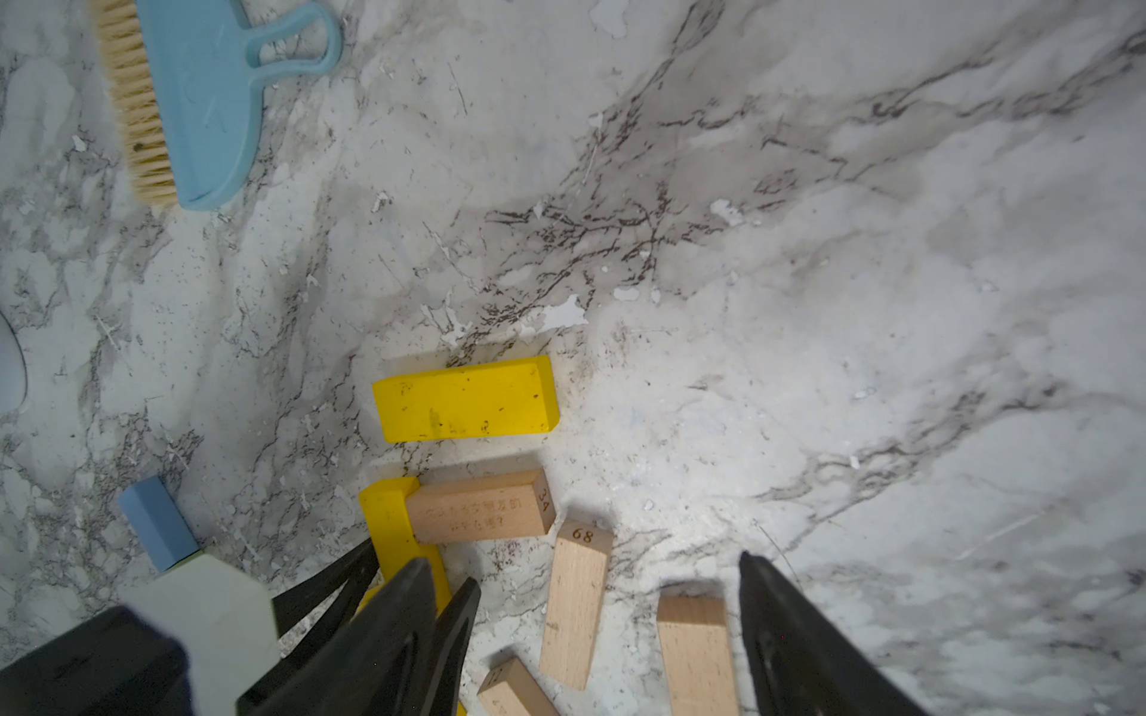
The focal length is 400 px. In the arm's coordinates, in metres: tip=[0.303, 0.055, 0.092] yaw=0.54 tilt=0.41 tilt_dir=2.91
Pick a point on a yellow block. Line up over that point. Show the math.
Yellow block: at (495, 398)
Where the gripper would land: (637, 442)
Offset right in the picture: about -0.062 m
Offset up in the picture: about 0.017 m
Picture right, in the arm's axes = (cos(yaw), sin(yaw)) = (cos(0.54), sin(0.54)) = (0.858, 0.514)
Picture up, in the arm's axes = (-sin(yaw), cos(yaw)) = (-0.514, 0.858)
Move = offset right * picture right + offset up * picture up = -0.062 * (0.858, 0.514) + 0.017 * (-0.514, 0.858) = (-0.062, -0.017) m
New position = tip + move = (0.303, 0.055) + (-0.062, -0.017) = (0.241, 0.038) m
Distance to move = sqrt((-0.062)^2 + (-0.017)^2) = 0.064 m
Lined up already (within 0.02 m)? 0.064 >= 0.02, so no
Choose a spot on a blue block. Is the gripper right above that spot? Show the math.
Blue block: at (149, 508)
Where the gripper would land: (637, 442)
Offset right in the picture: about -0.340 m
Offset up in the picture: about -0.084 m
Picture right, in the arm's axes = (cos(yaw), sin(yaw)) = (cos(0.54), sin(0.54)) = (0.858, 0.514)
Picture up, in the arm's axes = (-sin(yaw), cos(yaw)) = (-0.514, 0.858)
Move = offset right * picture right + offset up * picture up = -0.340 * (0.858, 0.514) + (-0.084) * (-0.514, 0.858) = (-0.249, -0.247) m
New position = tip + move = (0.303, 0.055) + (-0.249, -0.247) = (0.054, -0.192) m
Distance to move = sqrt((-0.249)^2 + (-0.247)^2) = 0.351 m
Lined up (within 0.02 m)? 0.351 >= 0.02, so no
